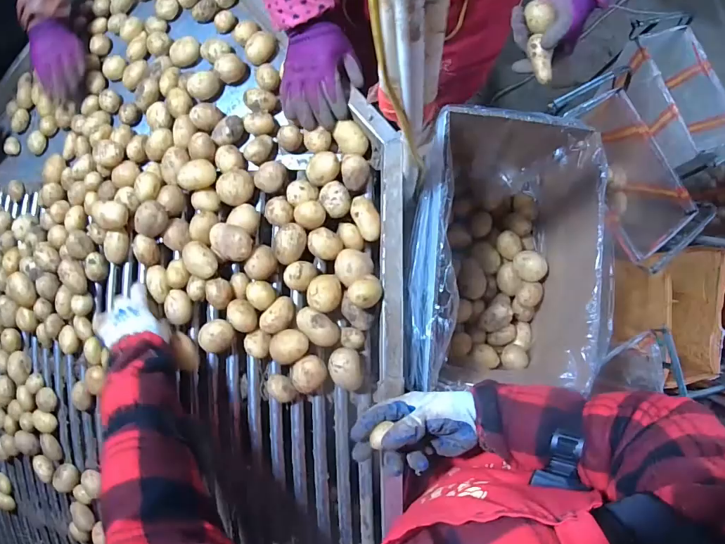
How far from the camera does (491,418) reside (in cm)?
43.9

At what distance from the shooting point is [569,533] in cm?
20.2

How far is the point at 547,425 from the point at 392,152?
383 mm

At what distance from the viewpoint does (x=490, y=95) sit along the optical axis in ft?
4.444

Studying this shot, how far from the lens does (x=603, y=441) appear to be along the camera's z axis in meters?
0.355

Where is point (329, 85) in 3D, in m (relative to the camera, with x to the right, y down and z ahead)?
(-0.047, -0.242, 0.527)

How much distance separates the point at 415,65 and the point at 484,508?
1.105ft

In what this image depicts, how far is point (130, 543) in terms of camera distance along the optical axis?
0.868 ft

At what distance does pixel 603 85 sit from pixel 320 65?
1.701 feet

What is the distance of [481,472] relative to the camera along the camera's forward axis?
446mm

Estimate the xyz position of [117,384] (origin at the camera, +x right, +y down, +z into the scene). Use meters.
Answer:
(-0.264, 0.123, 0.399)

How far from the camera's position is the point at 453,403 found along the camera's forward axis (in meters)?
0.460

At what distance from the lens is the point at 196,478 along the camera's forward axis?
1.238 ft

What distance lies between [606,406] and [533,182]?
422 millimetres

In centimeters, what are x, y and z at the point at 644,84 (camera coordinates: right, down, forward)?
(56.5, -37.5, 67.5)

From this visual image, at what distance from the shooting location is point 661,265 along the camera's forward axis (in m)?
0.605

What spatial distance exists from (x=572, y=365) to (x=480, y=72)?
57.2 centimetres
